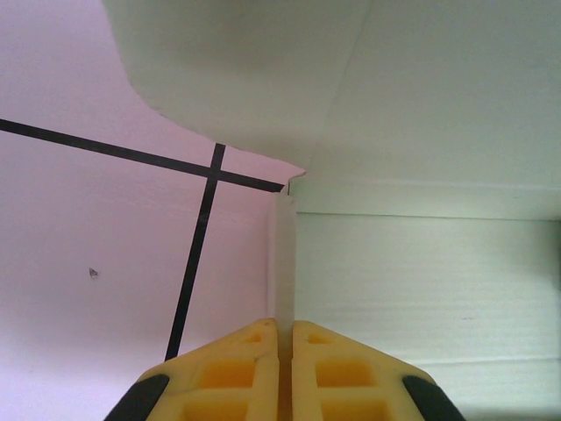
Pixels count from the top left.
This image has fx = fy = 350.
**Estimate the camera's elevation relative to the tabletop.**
130 millimeters

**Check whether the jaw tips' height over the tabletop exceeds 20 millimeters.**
Yes

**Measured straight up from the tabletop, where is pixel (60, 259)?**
0 millimeters

